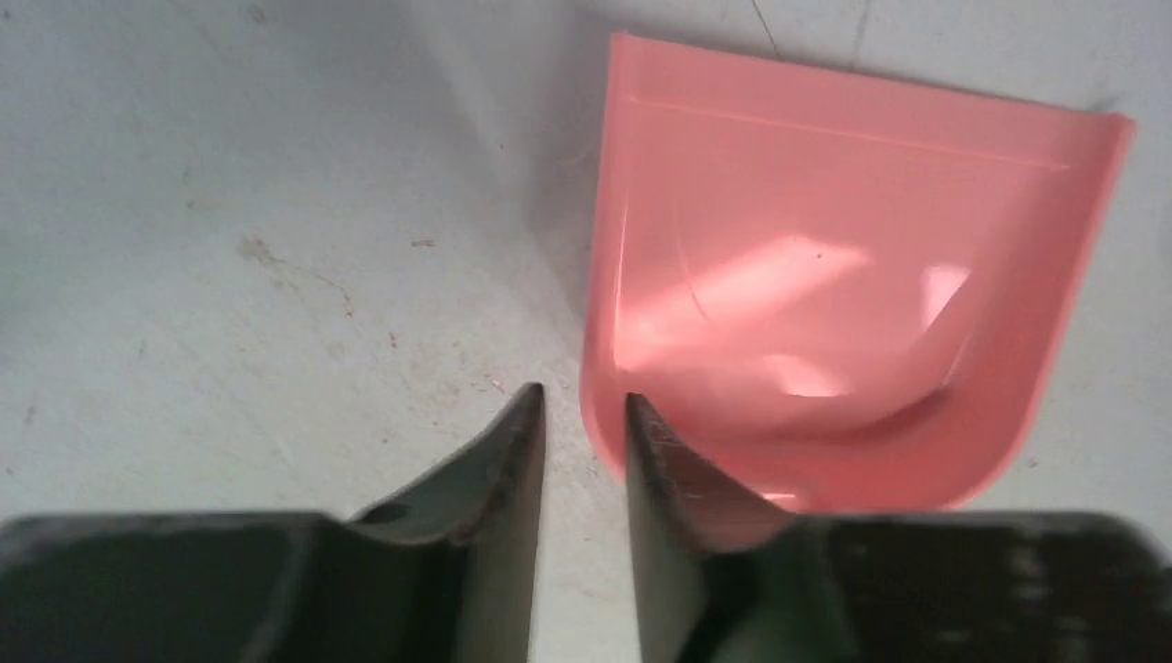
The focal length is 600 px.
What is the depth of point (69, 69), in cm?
17.5
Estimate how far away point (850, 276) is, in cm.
18.6
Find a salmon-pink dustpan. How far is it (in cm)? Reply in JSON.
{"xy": [852, 217], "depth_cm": 17.9}
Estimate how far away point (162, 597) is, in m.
0.03
